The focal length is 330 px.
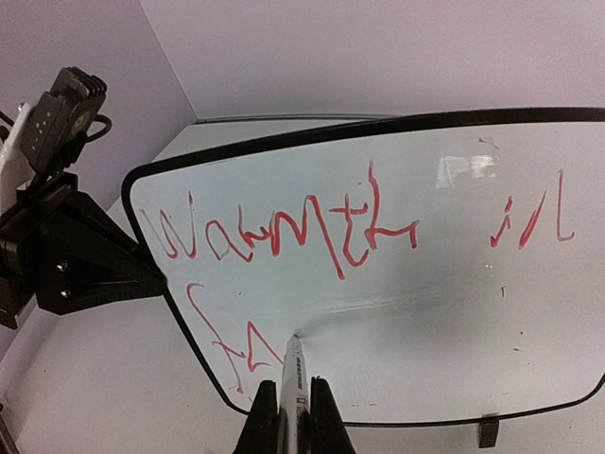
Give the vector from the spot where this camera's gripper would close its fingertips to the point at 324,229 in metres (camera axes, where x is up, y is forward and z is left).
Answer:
(0.051, 0.049, -0.010)

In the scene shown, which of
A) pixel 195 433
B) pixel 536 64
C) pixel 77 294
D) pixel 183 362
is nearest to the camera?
pixel 77 294

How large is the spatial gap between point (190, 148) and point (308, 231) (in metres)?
0.559

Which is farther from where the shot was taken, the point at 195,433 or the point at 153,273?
the point at 195,433

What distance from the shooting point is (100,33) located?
1.590 feet

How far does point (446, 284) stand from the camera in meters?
0.141

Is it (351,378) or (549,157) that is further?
(351,378)

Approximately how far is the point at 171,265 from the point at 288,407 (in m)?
0.119

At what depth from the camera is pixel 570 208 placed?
10.8cm

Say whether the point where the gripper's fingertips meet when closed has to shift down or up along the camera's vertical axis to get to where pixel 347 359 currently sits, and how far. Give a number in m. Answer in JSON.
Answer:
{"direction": "down", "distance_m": 0.026}

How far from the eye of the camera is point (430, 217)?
128 millimetres

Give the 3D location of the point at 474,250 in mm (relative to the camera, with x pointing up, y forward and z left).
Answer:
(-10, 130, -79)

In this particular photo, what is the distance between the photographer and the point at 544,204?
11.1 centimetres

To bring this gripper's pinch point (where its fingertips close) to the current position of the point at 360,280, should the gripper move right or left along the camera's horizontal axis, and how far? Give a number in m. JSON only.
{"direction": "right", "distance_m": 0.028}

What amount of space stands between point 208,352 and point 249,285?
2.98 inches

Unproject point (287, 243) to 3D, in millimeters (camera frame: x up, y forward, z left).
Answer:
(-7, 151, 4)

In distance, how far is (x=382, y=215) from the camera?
0.437 ft

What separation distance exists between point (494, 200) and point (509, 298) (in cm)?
5.6

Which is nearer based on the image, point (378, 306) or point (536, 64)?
point (378, 306)

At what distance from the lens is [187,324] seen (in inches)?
7.80

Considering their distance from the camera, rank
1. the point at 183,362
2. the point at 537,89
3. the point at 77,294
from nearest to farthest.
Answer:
the point at 77,294
the point at 183,362
the point at 537,89

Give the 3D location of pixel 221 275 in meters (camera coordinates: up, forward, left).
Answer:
(-0.025, 0.170, 0.040)

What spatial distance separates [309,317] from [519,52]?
1.533 ft

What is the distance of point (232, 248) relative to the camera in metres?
0.160

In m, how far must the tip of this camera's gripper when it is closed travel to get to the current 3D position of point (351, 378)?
0.108

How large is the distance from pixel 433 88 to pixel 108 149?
2.024 ft

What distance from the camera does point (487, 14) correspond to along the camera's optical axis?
32.9 cm
